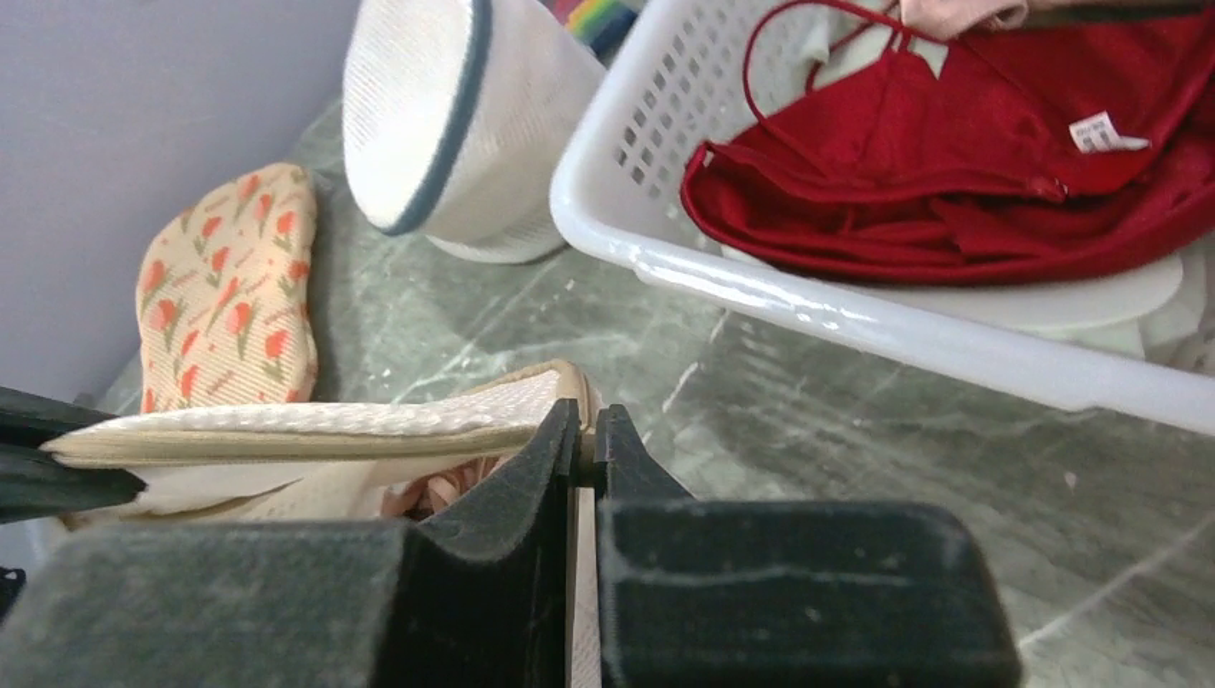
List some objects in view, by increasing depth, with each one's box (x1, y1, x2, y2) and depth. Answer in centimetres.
1. red fabric garment: [682, 9, 1215, 285]; 24.3 cm
2. white plastic basket: [550, 0, 1215, 434]; 29.1 cm
3. tulip print fabric pouch: [136, 163, 317, 413]; 47.1 cm

